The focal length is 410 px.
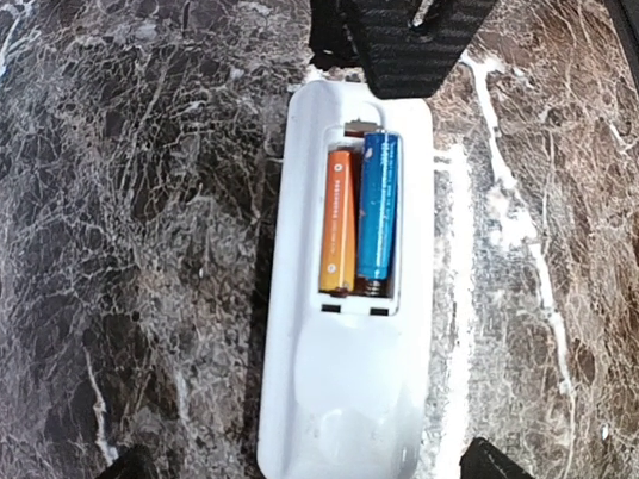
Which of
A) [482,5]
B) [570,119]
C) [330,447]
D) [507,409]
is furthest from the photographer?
[570,119]

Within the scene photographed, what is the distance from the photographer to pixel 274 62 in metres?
0.152

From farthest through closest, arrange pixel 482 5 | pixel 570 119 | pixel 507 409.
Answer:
pixel 570 119 → pixel 507 409 → pixel 482 5

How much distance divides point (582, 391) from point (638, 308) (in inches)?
1.80

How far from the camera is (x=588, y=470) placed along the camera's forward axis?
0.396 ft

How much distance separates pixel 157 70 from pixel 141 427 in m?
0.137

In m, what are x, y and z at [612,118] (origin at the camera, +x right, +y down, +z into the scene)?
(0.140, -0.058, 0.155)

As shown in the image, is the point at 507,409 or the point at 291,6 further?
the point at 291,6

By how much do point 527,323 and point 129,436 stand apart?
0.480 feet

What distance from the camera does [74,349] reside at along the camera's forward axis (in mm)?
124

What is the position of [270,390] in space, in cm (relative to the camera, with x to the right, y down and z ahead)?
(-1.4, 4.3, 11.0)

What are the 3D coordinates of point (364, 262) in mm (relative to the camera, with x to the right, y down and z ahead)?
(13, 7, 117)

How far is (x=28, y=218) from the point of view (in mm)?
134

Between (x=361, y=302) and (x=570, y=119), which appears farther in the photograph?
(x=570, y=119)

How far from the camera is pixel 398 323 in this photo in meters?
0.110

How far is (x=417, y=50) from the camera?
0.237ft

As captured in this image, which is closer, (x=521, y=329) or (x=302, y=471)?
(x=302, y=471)

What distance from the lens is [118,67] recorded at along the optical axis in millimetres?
150

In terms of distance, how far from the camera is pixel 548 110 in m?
0.153

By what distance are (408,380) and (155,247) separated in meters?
0.093

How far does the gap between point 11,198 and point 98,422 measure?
0.098m

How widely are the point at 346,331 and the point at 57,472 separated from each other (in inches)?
4.78

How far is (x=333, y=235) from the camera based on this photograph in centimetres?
11.7
